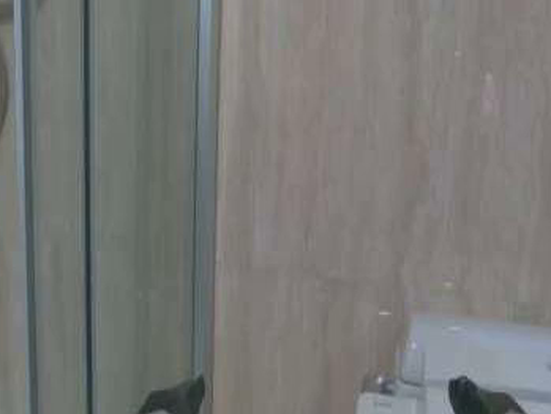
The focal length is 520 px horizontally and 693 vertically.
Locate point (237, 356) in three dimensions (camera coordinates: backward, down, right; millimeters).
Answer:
(-971, 214, -75)

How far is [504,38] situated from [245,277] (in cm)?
56.1

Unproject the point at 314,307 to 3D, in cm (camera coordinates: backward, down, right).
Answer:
(-93.9, 14.0, 7.0)

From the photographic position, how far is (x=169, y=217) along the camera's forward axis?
902 millimetres

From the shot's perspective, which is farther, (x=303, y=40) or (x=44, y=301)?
(x=303, y=40)

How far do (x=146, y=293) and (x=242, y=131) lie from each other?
0.978ft

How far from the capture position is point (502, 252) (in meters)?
0.88

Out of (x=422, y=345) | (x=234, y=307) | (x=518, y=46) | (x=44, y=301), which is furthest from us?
(x=234, y=307)

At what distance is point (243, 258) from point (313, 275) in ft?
0.44

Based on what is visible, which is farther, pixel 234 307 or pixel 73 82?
pixel 234 307

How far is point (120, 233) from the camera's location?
0.69 m

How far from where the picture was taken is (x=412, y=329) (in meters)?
0.80

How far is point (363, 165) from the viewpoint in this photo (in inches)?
36.08

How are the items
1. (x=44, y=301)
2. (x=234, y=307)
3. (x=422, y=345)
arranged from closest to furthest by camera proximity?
1. (x=44, y=301)
2. (x=422, y=345)
3. (x=234, y=307)

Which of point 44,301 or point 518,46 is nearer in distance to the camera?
point 44,301

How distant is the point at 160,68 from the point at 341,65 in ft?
1.04

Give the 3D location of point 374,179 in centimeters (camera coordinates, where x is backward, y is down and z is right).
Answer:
(-91.3, -3.7, 17.6)

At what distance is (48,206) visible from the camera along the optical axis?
20.80 inches

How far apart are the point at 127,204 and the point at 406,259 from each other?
48.6 cm

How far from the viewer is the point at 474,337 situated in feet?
2.48

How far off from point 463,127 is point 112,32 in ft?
1.91

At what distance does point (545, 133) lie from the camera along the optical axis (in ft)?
2.79

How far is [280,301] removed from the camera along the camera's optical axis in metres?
0.95
